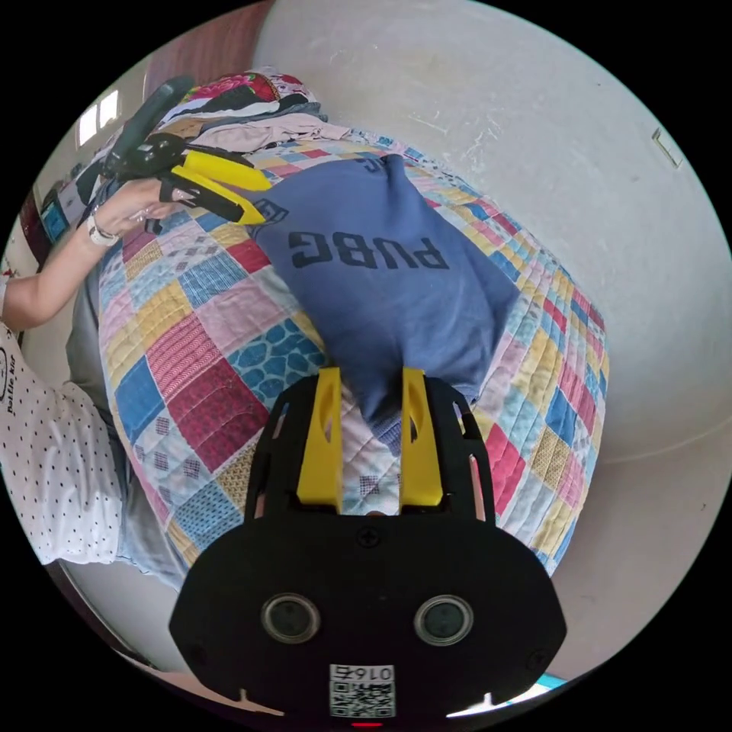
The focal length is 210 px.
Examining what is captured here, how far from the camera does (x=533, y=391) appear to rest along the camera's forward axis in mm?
243

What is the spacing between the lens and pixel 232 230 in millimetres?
238

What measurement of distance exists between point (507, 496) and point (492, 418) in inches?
3.53

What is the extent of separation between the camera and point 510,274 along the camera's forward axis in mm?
345

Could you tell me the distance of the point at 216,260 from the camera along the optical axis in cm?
21.2

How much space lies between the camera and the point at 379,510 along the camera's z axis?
15.5 centimetres

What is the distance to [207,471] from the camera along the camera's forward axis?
133 millimetres

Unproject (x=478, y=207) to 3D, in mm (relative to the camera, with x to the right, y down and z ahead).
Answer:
(296, -435, 426)

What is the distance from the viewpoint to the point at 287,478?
63 mm

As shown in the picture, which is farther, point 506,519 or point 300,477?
point 506,519

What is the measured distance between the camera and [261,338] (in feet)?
0.612

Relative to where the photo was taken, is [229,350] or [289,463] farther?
[229,350]

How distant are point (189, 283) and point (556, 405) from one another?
52.3 centimetres

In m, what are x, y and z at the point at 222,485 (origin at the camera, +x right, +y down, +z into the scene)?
(-0.116, 0.091, 0.133)

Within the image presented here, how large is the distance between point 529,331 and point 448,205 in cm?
35.0

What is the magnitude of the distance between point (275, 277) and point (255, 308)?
4.8 centimetres

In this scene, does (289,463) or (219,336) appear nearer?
(289,463)

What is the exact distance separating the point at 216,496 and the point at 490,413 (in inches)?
10.90

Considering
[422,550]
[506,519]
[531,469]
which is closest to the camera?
[422,550]

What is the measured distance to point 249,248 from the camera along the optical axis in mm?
229

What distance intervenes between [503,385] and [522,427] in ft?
0.193

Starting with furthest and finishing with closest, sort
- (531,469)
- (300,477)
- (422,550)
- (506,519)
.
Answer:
(531,469)
(506,519)
(300,477)
(422,550)

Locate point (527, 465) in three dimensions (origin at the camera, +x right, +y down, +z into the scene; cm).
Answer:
(19.3, 11.4, 20.1)
